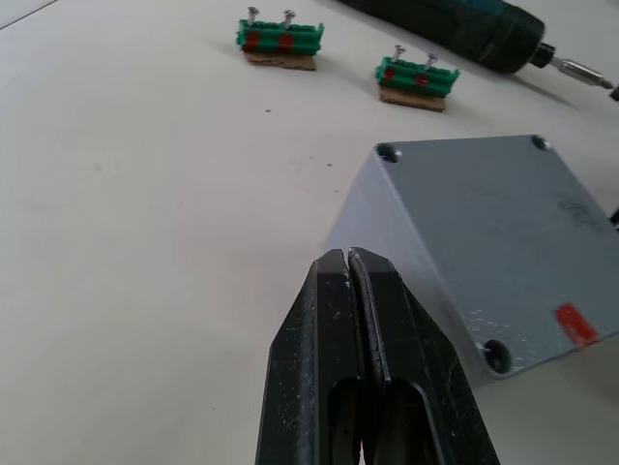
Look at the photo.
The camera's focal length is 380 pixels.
Estimate depth: point (447, 325). Measure in m.
=> 0.10 m
Checking: how far is point (500, 200) from my camera right now (m)?
=> 0.12 m
How much farther off is point (598, 88) than point (387, 174) (m)?
=> 0.19 m
Distance of point (384, 318) from the lens (m)?
=> 0.07 m
Could you estimate how far point (580, 200) is from the camera (m)?
=> 0.13 m
Could you tell me how far apart point (313, 50) and point (580, 200) really are (m)?
=> 0.16 m
What is the distance between the camera and point (313, 50) (m)?
=> 0.22 m
Please determine how far apart point (387, 174) and point (384, 318) are. Measure in m.
=> 0.05 m
